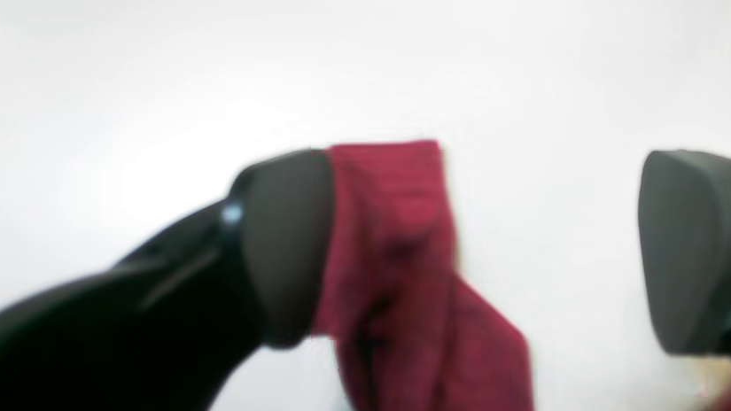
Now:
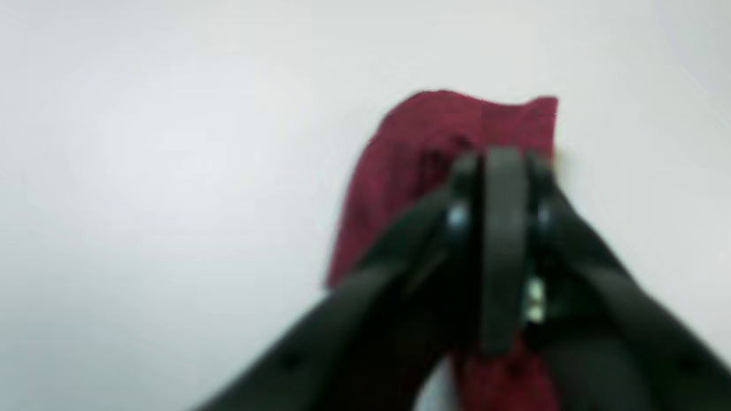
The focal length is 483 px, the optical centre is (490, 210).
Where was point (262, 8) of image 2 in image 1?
[168, 66]
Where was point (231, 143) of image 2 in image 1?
[153, 185]
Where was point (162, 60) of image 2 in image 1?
[86, 123]
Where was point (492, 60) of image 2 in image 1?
[378, 81]
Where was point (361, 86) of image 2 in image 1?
[262, 120]
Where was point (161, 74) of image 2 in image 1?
[87, 135]
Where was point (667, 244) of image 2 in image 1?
[561, 223]
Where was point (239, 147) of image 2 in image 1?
[160, 188]
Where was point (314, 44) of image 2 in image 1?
[217, 90]
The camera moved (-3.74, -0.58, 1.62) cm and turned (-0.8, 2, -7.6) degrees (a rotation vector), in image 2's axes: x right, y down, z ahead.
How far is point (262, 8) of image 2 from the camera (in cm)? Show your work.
In image 1: (168, 66)
Lens distortion: small
Corrected for the turn = (168, 66) rotated by (0.8, -2, 7.6) degrees = (165, 11)
Disparity in x = 165 - 262 = -97 px
Pixels from centre = 165 - 490 = -325 px
Depth = (focal length · move right - pixels from centre · move ahead) / disparity = (483 · (-3.74) - (-325) · 1.62) / (-97) = (-1806.42 - (-526.5)) / (-97) = -1279.92 / (-97) = 13.2 cm
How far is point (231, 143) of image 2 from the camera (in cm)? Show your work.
In image 1: (153, 185)
Lens distortion: small
Corrected for the turn = (153, 185) rotated by (0.8, -2, 7.6) degrees = (134, 131)
Disparity in x = 134 - 231 = -97 px
Pixels from centre = 134 - 490 = -356 px
Depth = (focal length · move right - pixels from centre · move ahead) / disparity = (483 · (-3.74) - (-356) · 1.62) / (-97) = (-1806.42 - (-576.72)) / (-97) = -1229.7 / (-97) = 12.7 cm
